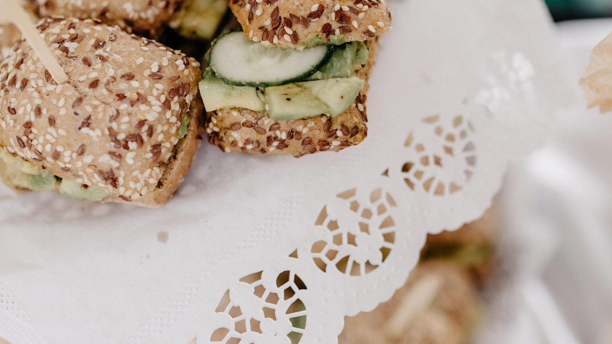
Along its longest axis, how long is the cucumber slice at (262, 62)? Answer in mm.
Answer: 33
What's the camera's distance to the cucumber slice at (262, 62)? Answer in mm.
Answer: 212
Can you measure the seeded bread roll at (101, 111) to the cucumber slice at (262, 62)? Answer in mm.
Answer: 48
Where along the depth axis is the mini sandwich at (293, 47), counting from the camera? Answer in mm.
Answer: 210
